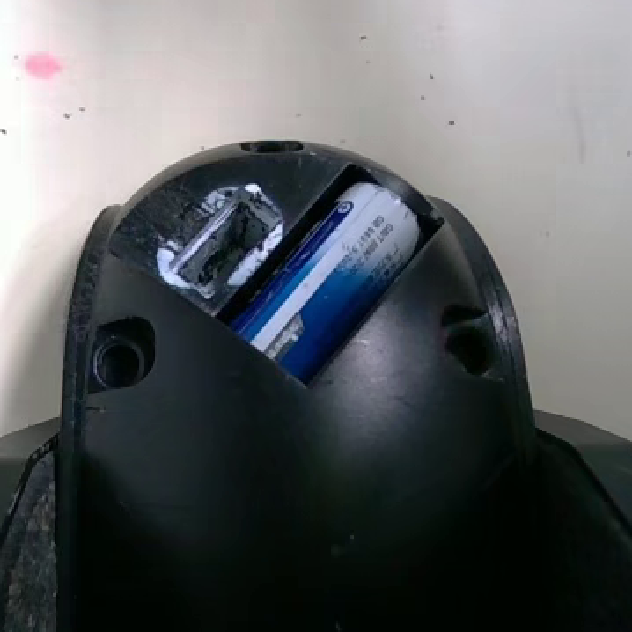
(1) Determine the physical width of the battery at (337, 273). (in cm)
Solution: 1.1 centimetres.
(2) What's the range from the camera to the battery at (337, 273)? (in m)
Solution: 0.084 metres.
